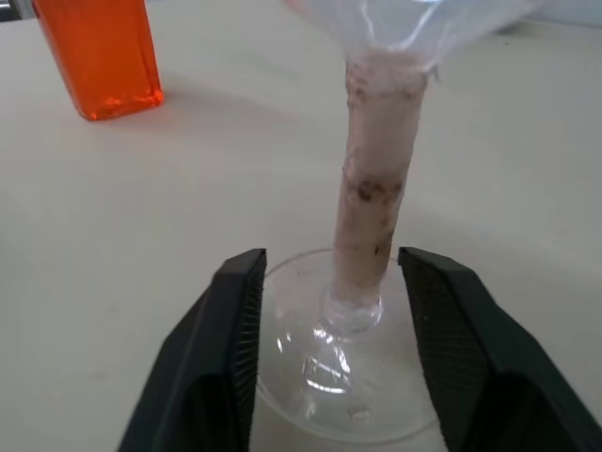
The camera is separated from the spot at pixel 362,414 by 0.096 m.
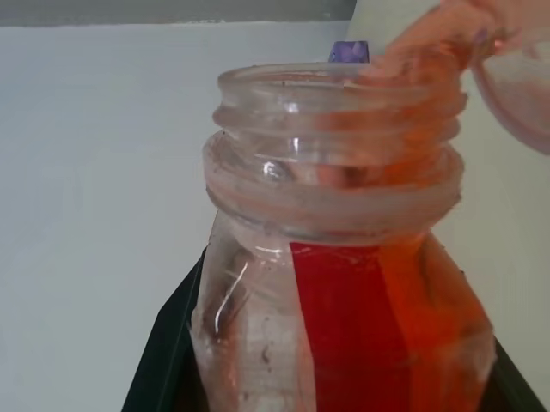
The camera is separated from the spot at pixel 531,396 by 0.065 m.
